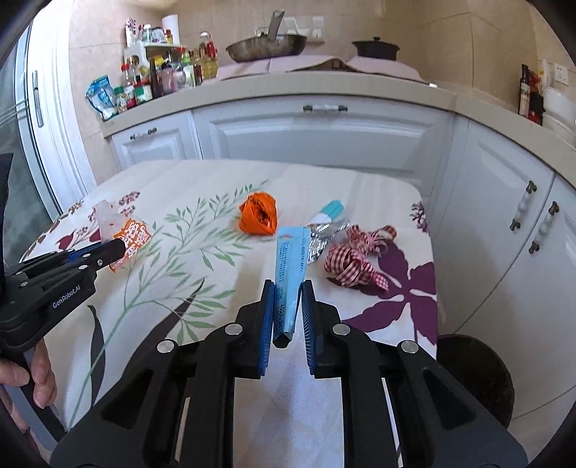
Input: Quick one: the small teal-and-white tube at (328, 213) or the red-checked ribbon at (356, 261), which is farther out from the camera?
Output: the small teal-and-white tube
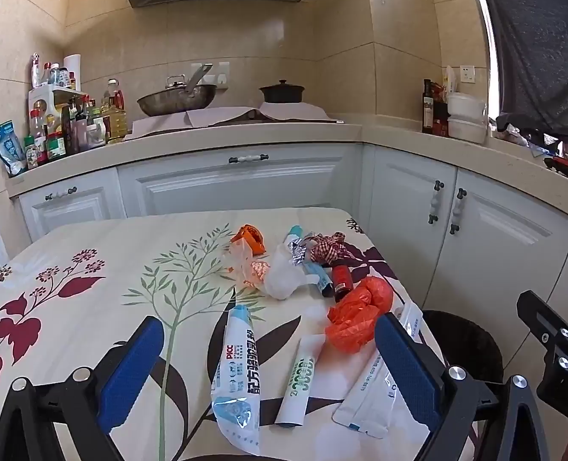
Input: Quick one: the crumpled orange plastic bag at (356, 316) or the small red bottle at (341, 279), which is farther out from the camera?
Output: the small red bottle
